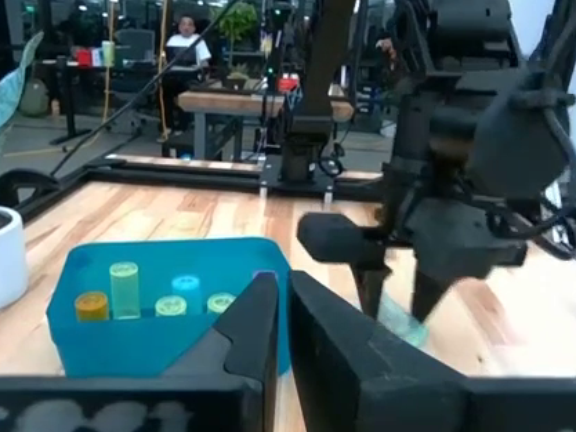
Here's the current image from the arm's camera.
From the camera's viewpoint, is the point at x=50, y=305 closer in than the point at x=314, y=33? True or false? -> True
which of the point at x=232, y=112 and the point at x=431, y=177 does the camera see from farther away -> The point at x=232, y=112
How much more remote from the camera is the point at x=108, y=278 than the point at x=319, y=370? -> Approximately 31.3 cm
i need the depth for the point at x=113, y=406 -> Approximately 3.4 cm
